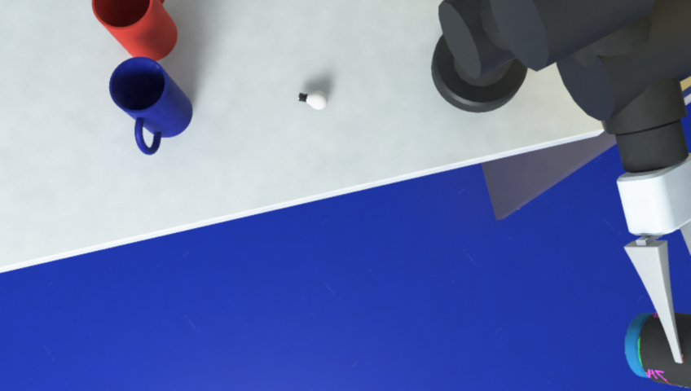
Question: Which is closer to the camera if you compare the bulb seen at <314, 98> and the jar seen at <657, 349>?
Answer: The jar

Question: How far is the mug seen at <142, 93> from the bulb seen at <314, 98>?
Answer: Roughly 9.0 in

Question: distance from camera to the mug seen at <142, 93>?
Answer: Roughly 34.2 in

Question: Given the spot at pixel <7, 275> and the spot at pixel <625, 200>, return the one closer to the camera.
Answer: The spot at pixel <625, 200>

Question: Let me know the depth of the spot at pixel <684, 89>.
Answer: Roughly 27.1 in

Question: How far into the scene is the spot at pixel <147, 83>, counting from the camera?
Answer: Roughly 33.9 in

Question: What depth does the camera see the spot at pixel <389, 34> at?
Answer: Roughly 35.5 in

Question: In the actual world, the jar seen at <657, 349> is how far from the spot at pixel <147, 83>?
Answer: Roughly 26.5 in

